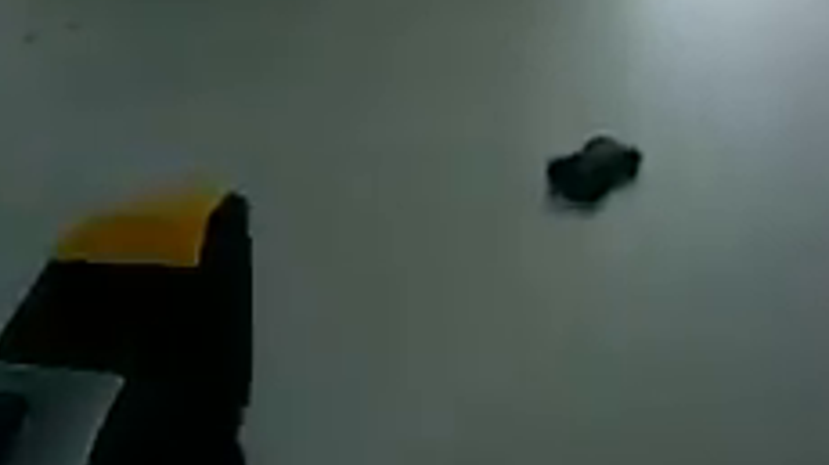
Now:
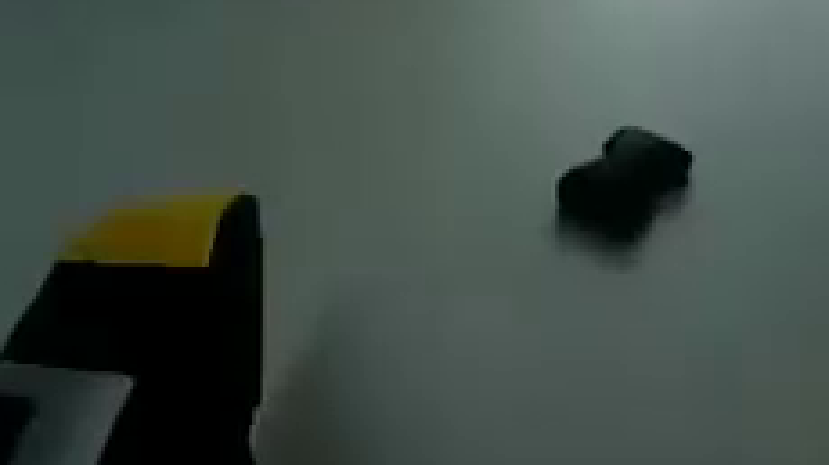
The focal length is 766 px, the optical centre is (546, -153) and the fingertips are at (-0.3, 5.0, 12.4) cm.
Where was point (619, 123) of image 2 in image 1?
[598, 134]
